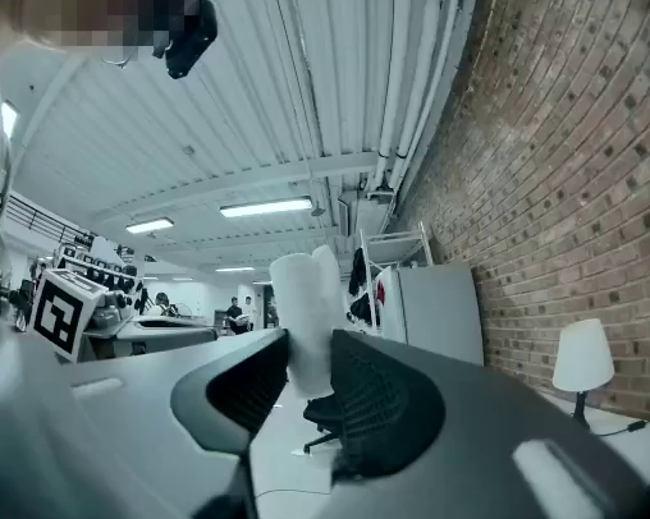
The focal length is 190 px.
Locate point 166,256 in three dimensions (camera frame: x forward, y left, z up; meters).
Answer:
(3.712, 3.678, -0.009)

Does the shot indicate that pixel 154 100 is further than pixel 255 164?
No

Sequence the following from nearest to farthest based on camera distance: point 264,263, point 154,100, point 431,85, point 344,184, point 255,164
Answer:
point 431,85
point 154,100
point 255,164
point 344,184
point 264,263

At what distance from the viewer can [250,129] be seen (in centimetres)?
158.7

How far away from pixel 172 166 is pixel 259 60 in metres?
1.719

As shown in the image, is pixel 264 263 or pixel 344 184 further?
pixel 264 263

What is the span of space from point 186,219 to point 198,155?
1747 millimetres

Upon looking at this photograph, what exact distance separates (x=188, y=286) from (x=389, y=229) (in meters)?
4.633

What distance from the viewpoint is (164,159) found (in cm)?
169.2

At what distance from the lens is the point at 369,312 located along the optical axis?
164.4 centimetres

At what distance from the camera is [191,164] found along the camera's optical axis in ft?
6.124

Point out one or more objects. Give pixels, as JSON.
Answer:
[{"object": "cylinder", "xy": [305, 318]}]

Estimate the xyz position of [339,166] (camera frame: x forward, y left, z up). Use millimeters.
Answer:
(1960, -172, 1009)

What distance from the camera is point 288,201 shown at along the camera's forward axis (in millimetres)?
2167

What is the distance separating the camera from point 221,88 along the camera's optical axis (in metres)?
1.127

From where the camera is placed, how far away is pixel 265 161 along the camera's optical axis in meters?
2.024

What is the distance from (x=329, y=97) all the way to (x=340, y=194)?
1.307 metres

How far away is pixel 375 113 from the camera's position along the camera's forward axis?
1.491 meters
